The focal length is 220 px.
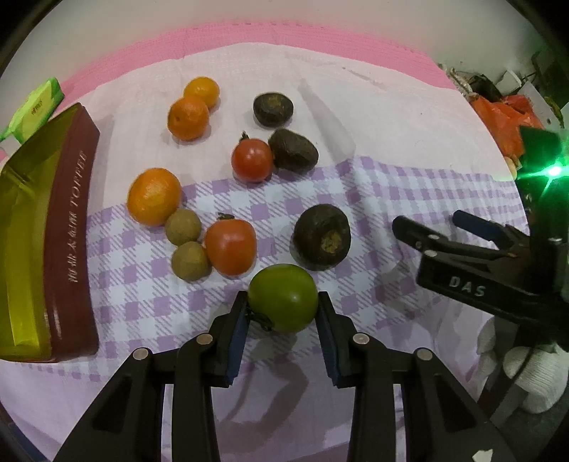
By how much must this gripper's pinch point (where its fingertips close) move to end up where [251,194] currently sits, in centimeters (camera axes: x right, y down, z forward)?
(-2.3, -6.9, 2.6)

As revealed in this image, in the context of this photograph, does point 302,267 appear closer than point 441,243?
No

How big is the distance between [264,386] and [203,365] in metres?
0.076

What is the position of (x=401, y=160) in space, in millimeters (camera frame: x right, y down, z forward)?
(123, -84, 193)

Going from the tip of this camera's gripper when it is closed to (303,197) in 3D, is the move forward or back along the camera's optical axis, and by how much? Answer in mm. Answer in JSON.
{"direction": "forward", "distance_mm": 32}

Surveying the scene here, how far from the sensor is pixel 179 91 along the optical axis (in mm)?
182

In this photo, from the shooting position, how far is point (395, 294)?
0.147 metres

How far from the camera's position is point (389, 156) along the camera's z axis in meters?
0.191

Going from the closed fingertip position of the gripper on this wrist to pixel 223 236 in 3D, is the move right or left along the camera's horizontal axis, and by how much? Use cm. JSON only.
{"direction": "left", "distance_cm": 3.2}

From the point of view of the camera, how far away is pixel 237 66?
205mm

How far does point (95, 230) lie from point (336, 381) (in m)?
0.191

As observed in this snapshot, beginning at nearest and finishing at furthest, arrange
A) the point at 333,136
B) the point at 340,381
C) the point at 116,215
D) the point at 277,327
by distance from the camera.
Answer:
1. the point at 340,381
2. the point at 277,327
3. the point at 116,215
4. the point at 333,136

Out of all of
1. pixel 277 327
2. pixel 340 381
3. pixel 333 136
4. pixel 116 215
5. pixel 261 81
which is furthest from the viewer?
pixel 261 81

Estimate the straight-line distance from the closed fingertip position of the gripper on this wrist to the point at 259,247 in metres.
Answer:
0.038

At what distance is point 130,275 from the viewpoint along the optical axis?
0.126 metres

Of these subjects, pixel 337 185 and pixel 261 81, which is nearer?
pixel 337 185

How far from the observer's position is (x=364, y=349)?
0.069m

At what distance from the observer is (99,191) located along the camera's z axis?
5.45 inches

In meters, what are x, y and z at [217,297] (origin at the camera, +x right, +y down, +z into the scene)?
(-0.041, 0.035, 0.133)

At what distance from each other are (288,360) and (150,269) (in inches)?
4.35

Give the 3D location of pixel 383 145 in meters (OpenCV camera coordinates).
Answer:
(0.104, -0.100, 0.194)

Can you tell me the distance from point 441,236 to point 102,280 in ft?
0.781

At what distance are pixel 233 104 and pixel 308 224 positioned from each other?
0.502 feet

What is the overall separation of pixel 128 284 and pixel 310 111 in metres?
0.220

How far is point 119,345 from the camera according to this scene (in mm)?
109

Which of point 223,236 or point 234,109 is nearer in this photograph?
point 223,236

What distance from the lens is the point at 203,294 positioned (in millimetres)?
132
